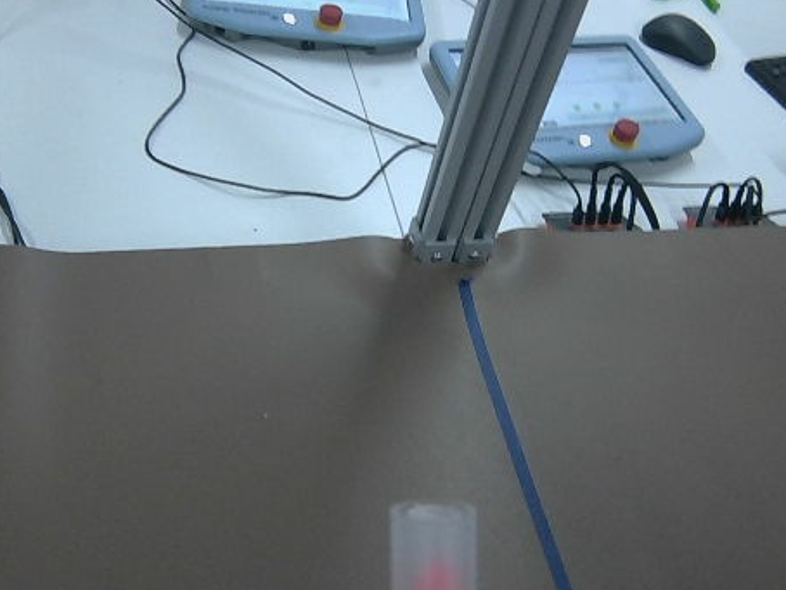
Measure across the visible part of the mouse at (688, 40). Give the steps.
Actual size ~ 10.1 cm
Edge pixels: (648, 24), (714, 50)
Apparent size = sqrt((714 - 648)**2 + (50 - 24)**2) = 71 px
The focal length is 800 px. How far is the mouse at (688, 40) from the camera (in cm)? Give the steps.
Distance = focal length * actual size / apparent size = 800 * 10.1 / 71 = 113.8 cm
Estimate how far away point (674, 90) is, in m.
1.03
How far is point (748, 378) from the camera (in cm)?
64.6
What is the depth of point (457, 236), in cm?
64.4
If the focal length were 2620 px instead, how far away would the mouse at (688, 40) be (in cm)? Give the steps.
Distance = focal length * actual size / apparent size = 2620 * 10.1 / 71 = 372.7 cm
